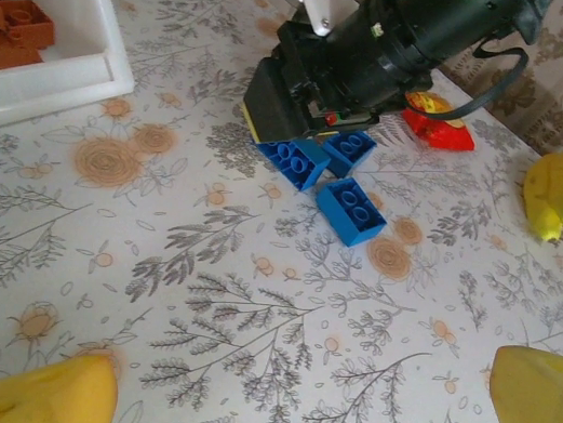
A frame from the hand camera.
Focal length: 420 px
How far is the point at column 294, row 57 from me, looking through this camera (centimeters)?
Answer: About 25.7 cm.
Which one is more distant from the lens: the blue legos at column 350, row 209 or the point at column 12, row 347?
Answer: The blue legos at column 350, row 209.
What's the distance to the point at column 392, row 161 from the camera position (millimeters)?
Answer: About 414 mm.
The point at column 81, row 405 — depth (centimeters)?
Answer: About 8.2 cm.
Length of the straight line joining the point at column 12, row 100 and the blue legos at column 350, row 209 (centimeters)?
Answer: About 23.3 cm.
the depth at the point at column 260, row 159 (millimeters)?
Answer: About 348 mm.
